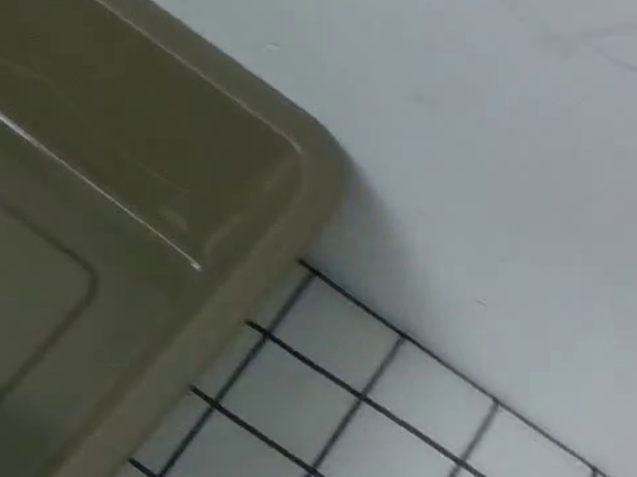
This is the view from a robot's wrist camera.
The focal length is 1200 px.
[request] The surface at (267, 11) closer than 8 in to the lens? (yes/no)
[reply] no
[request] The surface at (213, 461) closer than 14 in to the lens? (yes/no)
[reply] no
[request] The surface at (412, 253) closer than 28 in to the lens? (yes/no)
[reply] yes
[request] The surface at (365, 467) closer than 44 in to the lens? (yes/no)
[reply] yes
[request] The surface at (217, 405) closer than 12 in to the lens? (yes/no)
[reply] no
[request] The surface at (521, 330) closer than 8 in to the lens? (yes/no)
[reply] no
